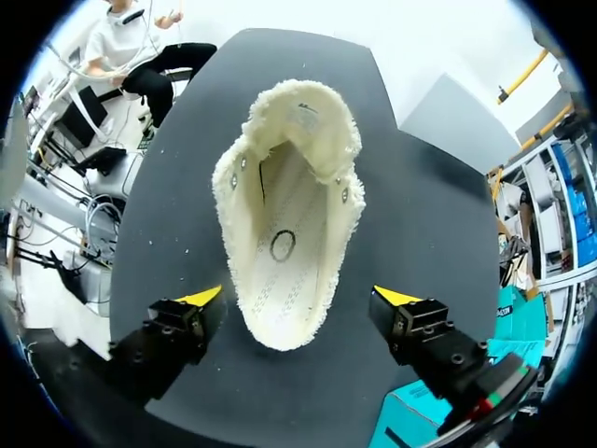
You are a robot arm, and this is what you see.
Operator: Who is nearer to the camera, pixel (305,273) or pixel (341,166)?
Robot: Pixel (341,166).
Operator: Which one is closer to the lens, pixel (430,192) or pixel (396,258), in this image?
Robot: Pixel (396,258).
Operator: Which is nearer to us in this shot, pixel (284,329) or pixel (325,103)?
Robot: Pixel (325,103).
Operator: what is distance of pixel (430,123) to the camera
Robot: Roughly 9.4 inches.
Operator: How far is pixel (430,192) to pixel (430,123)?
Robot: Roughly 4.6 inches.
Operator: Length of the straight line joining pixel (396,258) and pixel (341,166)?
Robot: Roughly 6.0 inches.
